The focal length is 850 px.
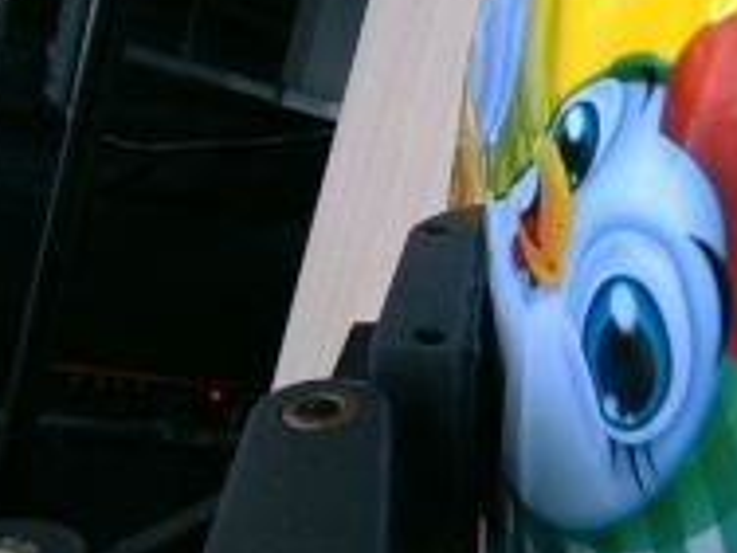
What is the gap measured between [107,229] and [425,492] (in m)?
2.016

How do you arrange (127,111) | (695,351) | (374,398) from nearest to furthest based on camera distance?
(695,351) → (374,398) → (127,111)

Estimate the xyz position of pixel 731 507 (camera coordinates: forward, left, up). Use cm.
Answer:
(5.8, -2.6, -1.7)

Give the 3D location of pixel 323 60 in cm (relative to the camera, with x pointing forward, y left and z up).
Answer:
(178.7, 8.2, 43.7)

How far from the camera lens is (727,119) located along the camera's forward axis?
2.26 inches

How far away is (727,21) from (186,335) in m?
2.231

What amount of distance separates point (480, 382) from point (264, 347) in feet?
7.200

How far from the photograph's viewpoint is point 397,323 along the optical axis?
0.301 ft

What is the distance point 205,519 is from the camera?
0.081 m

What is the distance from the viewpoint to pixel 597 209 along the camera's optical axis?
0.231 feet

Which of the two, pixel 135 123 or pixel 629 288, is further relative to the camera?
pixel 135 123

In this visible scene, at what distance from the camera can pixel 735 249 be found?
0.057 meters

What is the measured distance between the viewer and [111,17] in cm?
130.4

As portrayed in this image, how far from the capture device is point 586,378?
0.237 feet

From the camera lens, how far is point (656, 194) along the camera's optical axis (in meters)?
0.064

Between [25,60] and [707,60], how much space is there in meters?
1.995

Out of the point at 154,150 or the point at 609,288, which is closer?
the point at 609,288

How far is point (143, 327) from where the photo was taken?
7.256ft

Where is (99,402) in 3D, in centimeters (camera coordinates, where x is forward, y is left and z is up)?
(227.8, 64.2, -31.1)

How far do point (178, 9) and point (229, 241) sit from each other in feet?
1.874

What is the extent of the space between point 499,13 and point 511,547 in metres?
0.059

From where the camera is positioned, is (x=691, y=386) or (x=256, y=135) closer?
(x=691, y=386)

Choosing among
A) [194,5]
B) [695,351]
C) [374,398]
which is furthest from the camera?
[194,5]
